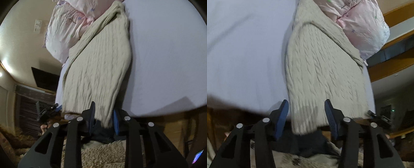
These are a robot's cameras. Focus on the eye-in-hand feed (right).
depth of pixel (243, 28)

11.0 cm or so.

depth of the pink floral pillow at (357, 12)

38.4 cm or so.

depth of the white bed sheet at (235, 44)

9.7 cm or so.

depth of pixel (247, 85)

10.1 cm or so.

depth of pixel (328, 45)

26.2 cm or so.

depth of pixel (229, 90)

8.3 cm or so.

